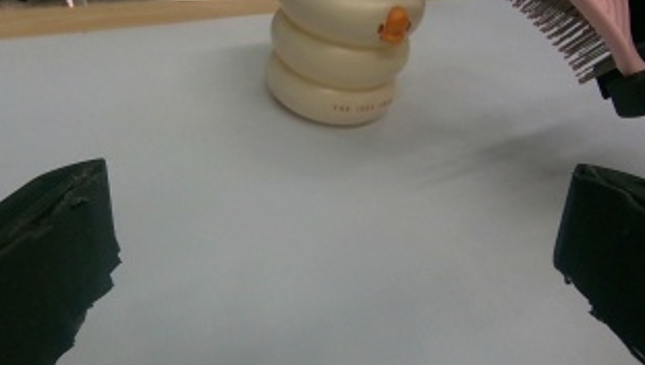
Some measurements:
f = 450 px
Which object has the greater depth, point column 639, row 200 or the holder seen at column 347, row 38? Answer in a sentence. That's the holder seen at column 347, row 38.
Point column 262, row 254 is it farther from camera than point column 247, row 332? Yes.
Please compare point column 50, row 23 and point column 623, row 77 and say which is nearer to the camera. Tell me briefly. Point column 623, row 77, it seems.
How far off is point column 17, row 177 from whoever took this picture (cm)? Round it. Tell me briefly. Close to 24cm.
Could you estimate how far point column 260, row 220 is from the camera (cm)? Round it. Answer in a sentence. The camera is 26cm from point column 260, row 220.
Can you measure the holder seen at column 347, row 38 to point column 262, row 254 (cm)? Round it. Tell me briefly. Roughly 14cm.
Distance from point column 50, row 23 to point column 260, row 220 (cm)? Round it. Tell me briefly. Around 31cm, point to point.
